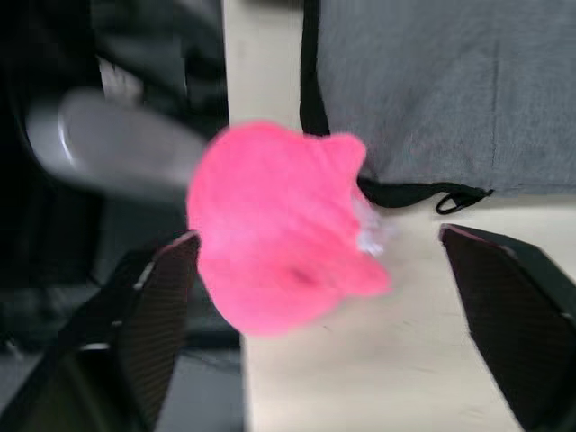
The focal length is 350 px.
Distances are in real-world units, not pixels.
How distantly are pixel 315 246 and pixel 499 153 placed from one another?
96 millimetres

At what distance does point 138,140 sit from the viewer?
1.175 feet

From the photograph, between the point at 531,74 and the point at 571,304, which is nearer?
the point at 571,304

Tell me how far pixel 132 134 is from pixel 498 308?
35.7cm

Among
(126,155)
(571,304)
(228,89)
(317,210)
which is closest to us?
(571,304)

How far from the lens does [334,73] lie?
0.175 m

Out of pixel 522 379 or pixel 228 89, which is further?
pixel 228 89

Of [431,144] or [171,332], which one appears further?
[431,144]

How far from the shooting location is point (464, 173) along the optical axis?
16.2cm

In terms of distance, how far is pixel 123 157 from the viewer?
346 millimetres

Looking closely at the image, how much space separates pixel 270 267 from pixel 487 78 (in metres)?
0.133

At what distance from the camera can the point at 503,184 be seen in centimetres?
16.0

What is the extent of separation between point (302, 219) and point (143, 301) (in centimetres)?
9.1

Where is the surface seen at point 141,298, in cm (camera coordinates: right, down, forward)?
(-2.7, 1.6, 6.5)

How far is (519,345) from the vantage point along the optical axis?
0.230 ft

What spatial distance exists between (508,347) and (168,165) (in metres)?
0.375

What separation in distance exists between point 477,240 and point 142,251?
0.256 feet

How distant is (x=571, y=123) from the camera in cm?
16.2

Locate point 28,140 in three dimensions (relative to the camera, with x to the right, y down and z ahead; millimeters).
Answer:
(-245, -68, 329)

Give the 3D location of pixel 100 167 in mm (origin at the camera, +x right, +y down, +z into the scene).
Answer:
(-177, -43, 330)

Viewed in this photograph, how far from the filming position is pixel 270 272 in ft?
0.493

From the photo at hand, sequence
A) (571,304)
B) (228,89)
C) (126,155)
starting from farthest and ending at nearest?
(126,155) > (228,89) > (571,304)

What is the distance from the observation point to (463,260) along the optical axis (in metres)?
0.093
